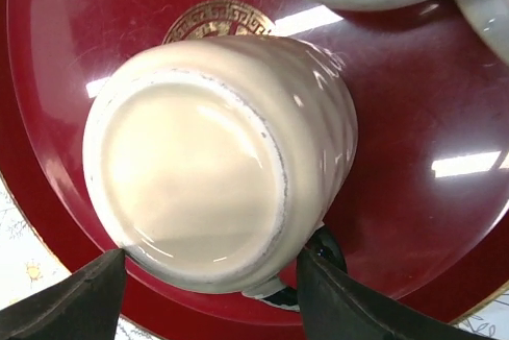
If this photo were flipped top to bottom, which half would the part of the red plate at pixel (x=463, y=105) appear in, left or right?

Right.

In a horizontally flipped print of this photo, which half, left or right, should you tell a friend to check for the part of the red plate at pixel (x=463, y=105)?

Left.

